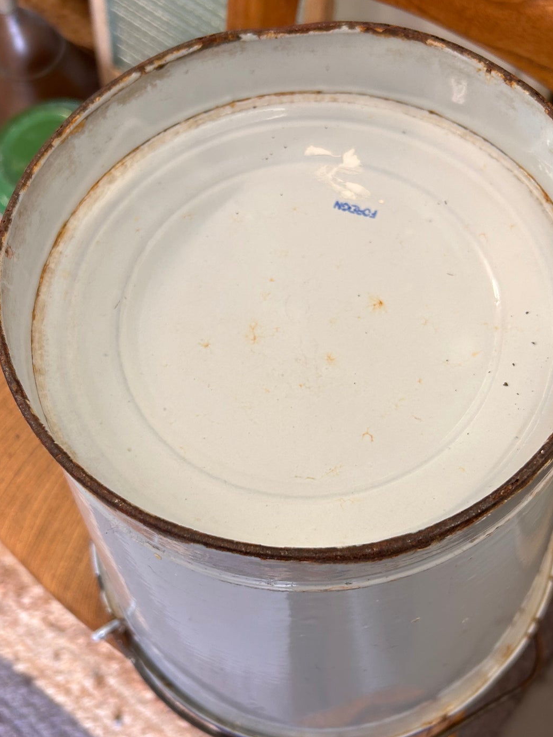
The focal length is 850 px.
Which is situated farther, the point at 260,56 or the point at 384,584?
the point at 260,56

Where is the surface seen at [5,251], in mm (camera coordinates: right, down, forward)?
(-138, -60, 438)

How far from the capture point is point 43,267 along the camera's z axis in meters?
0.50

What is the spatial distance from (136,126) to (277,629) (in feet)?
1.02

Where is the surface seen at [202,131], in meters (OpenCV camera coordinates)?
(-0.05, -0.15, 0.55)

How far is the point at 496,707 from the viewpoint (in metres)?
1.08

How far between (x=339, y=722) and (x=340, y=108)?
43 centimetres

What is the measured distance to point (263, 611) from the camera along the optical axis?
0.43 meters

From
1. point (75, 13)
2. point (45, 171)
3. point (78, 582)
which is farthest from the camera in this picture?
point (75, 13)

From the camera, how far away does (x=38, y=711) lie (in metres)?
1.12

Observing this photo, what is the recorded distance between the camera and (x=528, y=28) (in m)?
0.55

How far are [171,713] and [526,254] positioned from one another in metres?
0.83

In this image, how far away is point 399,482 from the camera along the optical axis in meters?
0.44

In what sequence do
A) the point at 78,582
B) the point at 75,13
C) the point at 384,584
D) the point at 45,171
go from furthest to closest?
the point at 75,13 → the point at 78,582 → the point at 45,171 → the point at 384,584

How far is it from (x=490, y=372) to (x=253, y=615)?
0.61ft

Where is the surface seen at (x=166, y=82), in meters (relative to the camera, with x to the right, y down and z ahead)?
(-0.07, -0.17, 0.52)

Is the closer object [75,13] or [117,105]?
[117,105]

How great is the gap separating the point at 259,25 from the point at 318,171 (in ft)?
0.65

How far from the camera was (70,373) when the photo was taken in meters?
0.48

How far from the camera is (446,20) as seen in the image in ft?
1.95

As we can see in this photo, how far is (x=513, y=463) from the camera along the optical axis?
0.44 meters

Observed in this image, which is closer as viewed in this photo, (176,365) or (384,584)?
(384,584)

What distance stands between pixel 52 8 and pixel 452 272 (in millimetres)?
1281
